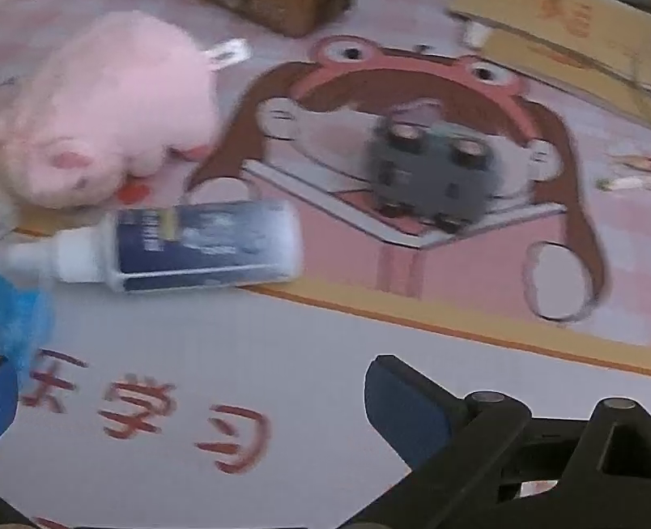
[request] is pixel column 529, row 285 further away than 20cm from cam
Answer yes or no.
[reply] Yes
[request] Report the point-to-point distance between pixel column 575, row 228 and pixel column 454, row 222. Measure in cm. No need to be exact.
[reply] 7cm
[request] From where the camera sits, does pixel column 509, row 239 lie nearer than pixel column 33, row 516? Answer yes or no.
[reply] No
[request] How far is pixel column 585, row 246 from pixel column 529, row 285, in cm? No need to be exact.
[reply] 4cm
